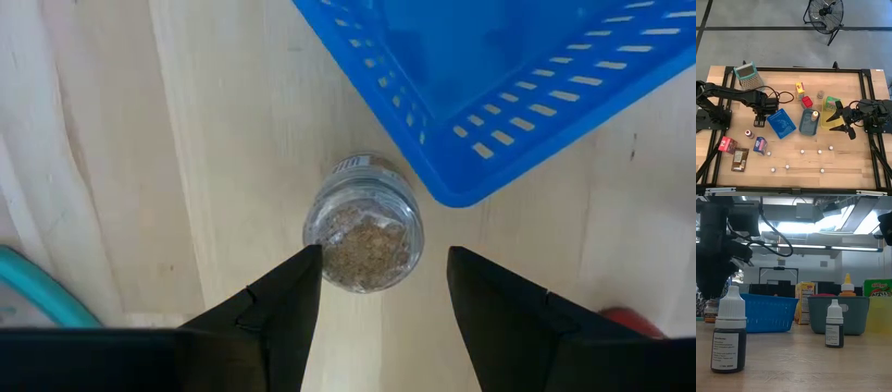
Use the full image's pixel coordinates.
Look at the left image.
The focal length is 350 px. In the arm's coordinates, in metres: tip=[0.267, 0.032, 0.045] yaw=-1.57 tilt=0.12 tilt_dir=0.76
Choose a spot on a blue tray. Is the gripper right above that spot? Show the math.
Blue tray: at (522, 98)
Going straight down, the gripper lands at: (383, 260)
Gap right in the picture ≈ 0.047 m
Gap up in the picture ≈ 0.049 m
Picture right, in the arm's axes = (cos(yaw), sin(yaw)) = (cos(-1.57), sin(-1.57)) = (0.001, -1.000)
Picture up, in the arm's axes = (-sin(yaw), cos(yaw)) = (1.000, 0.001)
Move = gap right × picture right + gap up × picture up = 0.047 × (0.001, -1.000) + 0.049 × (1.000, 0.001) = (0.049, -0.047) m
Target = tip + move = (0.267, 0.032) + (0.049, -0.047) = (0.316, -0.015) m
Distance to move = √(0.049² + (-0.047)²) = 0.068 m
Lined up (within 0.02 m)? 0.068 ≥ 0.02, so no
